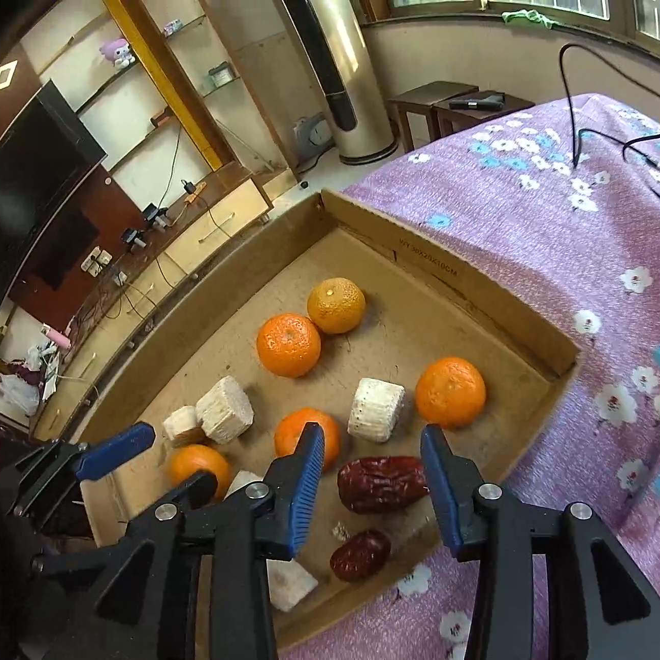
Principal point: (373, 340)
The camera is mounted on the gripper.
Hey, could you tell me where the red date sits relative to the gripper camera? Give me x, y, z in mm, with the axes defined as x right, y down, z forward.
=> [6, 58, 128]
What translation vector, in mm, points from the camera to the white chunk? Axes: x right, y down, z forward.
=> [3, 26, 139]
